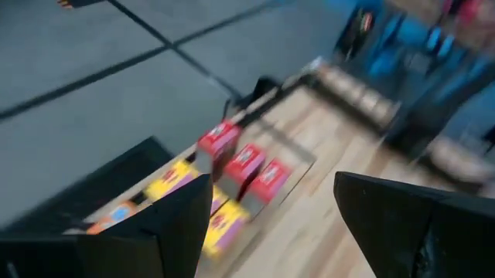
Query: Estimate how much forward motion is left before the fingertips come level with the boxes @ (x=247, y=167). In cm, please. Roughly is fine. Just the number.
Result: 27
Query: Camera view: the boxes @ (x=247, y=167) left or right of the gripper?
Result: left
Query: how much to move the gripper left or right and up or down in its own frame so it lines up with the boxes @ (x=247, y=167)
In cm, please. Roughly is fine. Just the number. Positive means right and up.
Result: (-1, -12)
